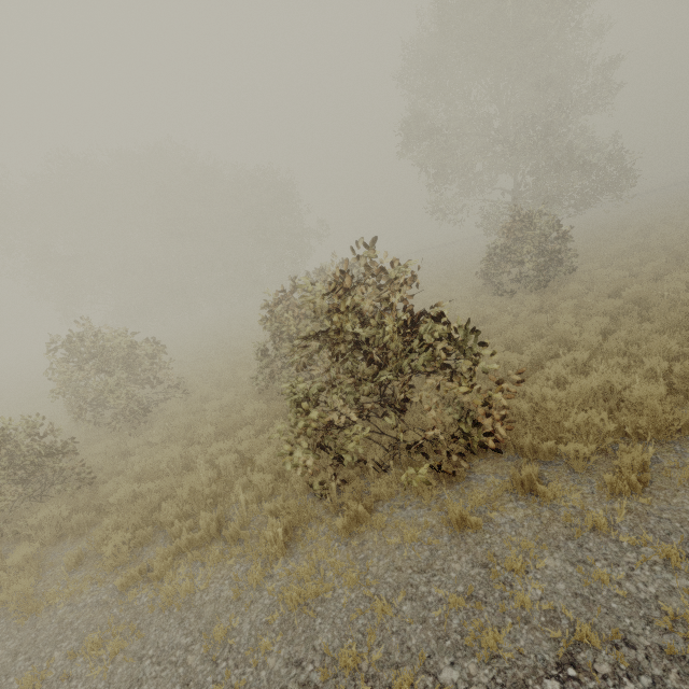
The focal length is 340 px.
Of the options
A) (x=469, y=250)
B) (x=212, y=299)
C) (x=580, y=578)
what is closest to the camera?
(x=580, y=578)

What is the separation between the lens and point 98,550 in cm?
588

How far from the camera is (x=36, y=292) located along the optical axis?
3416cm

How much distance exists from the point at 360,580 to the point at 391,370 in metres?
2.79

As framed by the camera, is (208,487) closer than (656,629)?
No

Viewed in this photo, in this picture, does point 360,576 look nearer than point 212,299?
Yes

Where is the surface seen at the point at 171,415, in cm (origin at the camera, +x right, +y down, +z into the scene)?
(-534, 218, 1064)

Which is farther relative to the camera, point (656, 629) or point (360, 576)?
point (360, 576)

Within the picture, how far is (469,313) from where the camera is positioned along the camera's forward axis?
11.8m

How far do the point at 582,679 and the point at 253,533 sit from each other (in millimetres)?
4258

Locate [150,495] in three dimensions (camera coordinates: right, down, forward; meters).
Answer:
(-3.92, 3.05, 6.94)

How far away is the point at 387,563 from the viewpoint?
4312 mm

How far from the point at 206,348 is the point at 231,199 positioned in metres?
18.0

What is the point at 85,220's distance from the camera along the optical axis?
1260 inches

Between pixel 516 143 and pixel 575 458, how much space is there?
64.6ft

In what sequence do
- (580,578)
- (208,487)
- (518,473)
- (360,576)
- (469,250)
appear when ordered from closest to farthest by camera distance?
(580,578), (360,576), (518,473), (208,487), (469,250)

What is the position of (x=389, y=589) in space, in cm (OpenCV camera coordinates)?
(52, 284, 399)

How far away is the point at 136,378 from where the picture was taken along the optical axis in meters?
11.9

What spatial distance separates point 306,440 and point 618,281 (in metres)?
11.5

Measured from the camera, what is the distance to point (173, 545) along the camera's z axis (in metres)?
5.36

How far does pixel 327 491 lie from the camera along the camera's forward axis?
18.9 feet

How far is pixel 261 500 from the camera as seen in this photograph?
6.25m
